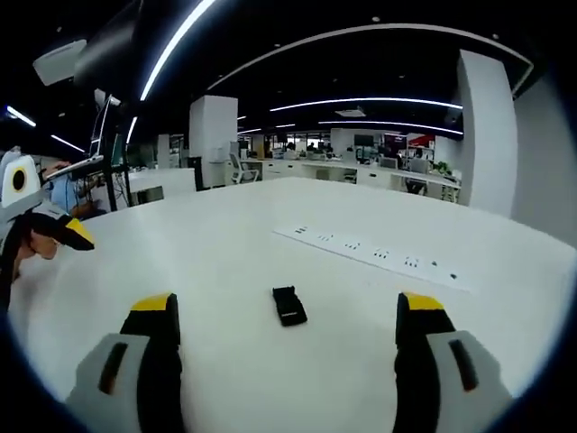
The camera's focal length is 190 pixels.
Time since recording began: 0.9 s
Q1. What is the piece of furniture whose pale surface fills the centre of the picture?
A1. A white table.

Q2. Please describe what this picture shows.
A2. A wide-angle view from a gripper shows a small black object and a long white strip on a white table, with an office containing desks, chairs and people in the background.

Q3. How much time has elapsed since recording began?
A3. 0.9 s

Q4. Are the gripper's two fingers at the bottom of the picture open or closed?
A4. The gripper's fingers are open.

Q5. Tell me how far into the scene the white power strip at (374, 255) sits, measured from the camera.
A5. 0.2 m

